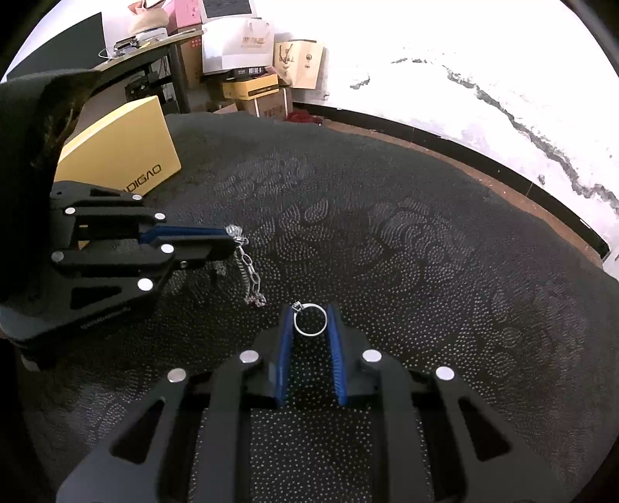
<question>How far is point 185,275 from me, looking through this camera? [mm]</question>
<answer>161 mm</answer>
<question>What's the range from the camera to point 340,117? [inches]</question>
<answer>55.3 in</answer>
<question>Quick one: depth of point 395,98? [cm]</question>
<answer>110.3 cm</answer>
